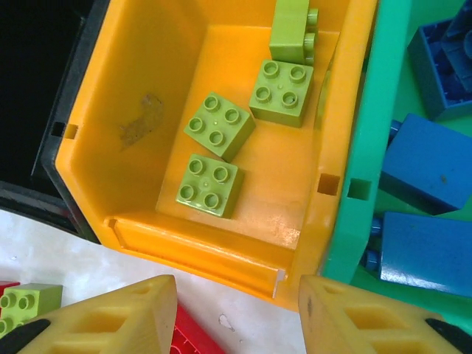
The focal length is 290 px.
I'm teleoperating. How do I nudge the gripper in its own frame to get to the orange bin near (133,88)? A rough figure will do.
In gripper coordinates, the offset from the fingertips to the orange bin near (133,88) is 6 centimeters to the left, 5 centimeters up and 9 centimeters forward.
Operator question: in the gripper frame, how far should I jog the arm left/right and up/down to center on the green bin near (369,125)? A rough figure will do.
The sideways and vertical offset from the gripper's axis to the green bin near (369,125) is 4 centimeters to the right and 5 centimeters up.
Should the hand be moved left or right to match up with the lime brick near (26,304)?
Relative to the end effector, the lime brick near (26,304) falls on the left.
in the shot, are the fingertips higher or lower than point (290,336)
The fingertips are higher in the shot.
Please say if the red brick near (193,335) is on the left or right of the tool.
With respect to the fingers, the red brick near (193,335) is located on the left.
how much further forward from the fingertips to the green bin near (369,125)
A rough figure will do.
In the pointing direction, the distance still to close between the jaws and the green bin near (369,125) is 3 centimeters.
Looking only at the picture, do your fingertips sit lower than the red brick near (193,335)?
No.
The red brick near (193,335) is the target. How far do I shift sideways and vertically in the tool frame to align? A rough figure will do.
To line the gripper up with the red brick near (193,335) in its own frame, it should move 2 centimeters to the left and 8 centimeters down.
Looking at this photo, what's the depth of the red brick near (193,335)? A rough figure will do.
The picture puts the red brick near (193,335) at a depth of 16 centimeters.
